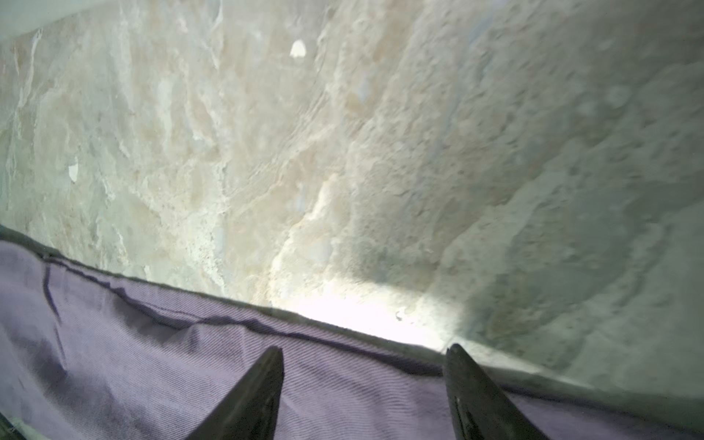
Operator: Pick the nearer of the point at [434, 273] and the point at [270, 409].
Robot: point at [270, 409]
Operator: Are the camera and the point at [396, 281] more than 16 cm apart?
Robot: no
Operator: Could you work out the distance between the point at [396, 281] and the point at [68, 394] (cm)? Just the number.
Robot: 38.1
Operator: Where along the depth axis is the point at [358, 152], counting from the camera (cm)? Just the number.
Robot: 11.1
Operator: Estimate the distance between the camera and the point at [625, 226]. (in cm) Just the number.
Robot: 7.9
